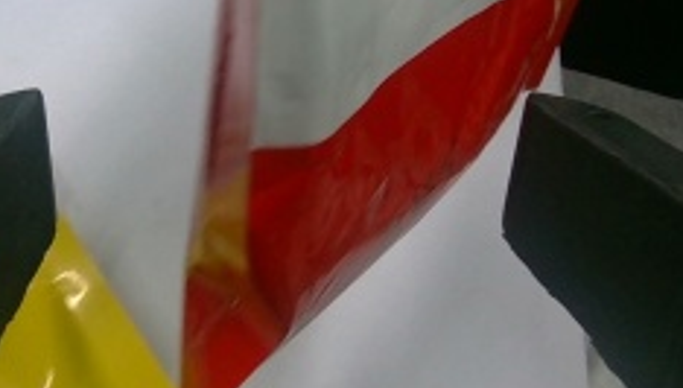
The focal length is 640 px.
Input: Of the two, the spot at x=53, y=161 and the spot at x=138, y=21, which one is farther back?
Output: The spot at x=138, y=21.
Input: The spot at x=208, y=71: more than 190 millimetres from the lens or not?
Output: Yes.
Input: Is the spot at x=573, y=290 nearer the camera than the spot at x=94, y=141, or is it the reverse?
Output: The spot at x=573, y=290.
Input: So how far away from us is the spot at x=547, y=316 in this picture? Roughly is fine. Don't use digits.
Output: Two hundred sixteen millimetres.
